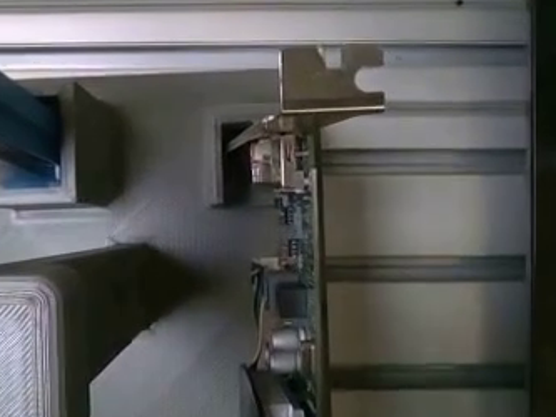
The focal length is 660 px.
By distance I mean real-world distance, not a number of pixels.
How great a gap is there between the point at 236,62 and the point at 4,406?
0.17m

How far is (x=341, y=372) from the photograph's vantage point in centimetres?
24.3

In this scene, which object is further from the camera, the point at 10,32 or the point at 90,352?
the point at 10,32

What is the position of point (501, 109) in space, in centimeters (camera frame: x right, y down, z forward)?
(8.2, -3.7, 24.8)

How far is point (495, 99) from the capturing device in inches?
9.75

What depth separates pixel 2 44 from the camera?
0.24 meters

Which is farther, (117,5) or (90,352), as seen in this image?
(117,5)

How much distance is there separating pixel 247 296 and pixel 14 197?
87 mm

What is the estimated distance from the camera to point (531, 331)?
0.747 ft

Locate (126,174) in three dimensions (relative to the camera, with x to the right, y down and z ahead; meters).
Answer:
(-0.055, -0.012, 0.234)

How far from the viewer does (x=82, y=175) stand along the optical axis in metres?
0.20

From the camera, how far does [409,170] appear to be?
246mm

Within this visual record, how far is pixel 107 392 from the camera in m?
0.23

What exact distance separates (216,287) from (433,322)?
0.08 m

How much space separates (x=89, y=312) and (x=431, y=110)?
0.557ft

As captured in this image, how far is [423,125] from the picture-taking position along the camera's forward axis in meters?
0.25
